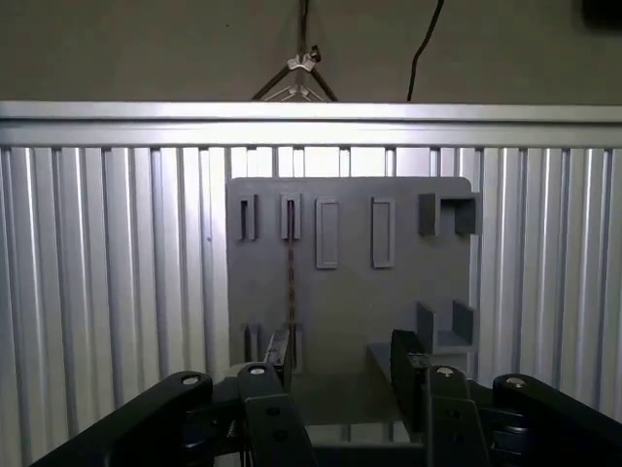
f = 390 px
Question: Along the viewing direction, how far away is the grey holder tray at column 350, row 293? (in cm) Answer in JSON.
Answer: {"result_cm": 32.7}

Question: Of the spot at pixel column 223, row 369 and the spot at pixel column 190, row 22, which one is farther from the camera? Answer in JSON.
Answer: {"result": "spot at pixel column 190, row 22"}

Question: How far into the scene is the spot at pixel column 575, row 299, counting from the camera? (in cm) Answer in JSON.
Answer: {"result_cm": 34.9}

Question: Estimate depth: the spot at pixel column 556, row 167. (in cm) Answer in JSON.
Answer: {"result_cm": 33.9}

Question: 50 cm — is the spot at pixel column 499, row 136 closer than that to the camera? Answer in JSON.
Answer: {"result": true}

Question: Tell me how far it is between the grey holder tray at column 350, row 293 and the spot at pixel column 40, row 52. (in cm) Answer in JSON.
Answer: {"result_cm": 117.6}

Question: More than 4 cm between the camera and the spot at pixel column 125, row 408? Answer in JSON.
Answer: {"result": true}

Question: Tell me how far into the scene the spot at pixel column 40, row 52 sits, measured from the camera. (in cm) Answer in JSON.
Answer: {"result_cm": 102.8}

